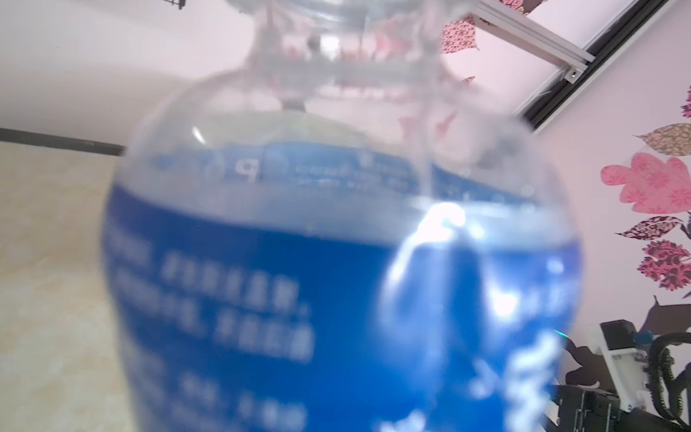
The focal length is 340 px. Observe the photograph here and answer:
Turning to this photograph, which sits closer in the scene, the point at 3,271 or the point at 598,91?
the point at 3,271

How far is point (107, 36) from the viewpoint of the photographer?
1.471ft

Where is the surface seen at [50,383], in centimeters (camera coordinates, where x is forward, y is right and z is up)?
(34.6, -32.3, -17.0)

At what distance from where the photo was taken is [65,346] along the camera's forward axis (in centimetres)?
36.9

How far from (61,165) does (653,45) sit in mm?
1098

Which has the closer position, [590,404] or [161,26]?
[590,404]

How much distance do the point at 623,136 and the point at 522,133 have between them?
7.82 inches

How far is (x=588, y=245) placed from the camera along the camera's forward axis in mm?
778

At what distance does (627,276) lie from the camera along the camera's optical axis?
28.28 inches

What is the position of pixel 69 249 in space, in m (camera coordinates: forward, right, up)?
(0.429, -0.375, -0.041)

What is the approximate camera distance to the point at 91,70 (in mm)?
471

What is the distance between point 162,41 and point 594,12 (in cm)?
81.5

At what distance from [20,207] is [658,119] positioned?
1.097 meters

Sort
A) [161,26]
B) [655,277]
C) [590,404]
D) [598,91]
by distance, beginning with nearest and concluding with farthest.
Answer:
[590,404], [161,26], [655,277], [598,91]

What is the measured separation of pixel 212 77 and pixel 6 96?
0.962 feet

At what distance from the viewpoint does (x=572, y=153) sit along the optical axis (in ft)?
2.669

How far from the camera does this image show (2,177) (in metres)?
0.437

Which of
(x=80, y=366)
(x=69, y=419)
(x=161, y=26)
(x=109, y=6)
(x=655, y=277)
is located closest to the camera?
(x=69, y=419)

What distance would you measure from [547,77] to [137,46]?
2.815 feet

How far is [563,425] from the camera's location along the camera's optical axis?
1.301 feet

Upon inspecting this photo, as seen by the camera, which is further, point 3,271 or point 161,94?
point 161,94

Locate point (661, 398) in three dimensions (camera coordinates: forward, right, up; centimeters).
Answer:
(37.6, 33.0, -17.9)

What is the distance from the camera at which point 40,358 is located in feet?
1.159
